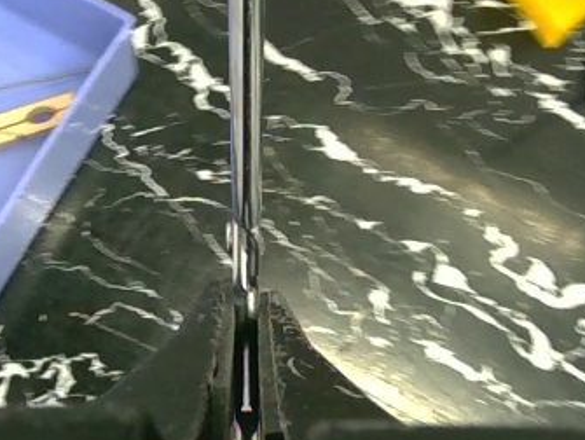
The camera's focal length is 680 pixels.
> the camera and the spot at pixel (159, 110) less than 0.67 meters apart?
yes
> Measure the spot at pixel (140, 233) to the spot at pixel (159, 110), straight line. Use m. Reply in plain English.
Around 0.078 meters, point to point.
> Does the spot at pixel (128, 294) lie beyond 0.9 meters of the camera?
no
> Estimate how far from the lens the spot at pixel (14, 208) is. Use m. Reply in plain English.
I'd say 0.334 meters.
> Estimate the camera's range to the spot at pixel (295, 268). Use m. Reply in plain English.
The depth is 0.418 meters.
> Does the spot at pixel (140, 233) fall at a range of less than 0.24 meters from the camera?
no
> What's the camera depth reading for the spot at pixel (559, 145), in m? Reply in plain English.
Close to 0.469 meters.
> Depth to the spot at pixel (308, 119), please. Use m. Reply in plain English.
Somewhere near 0.439 meters.
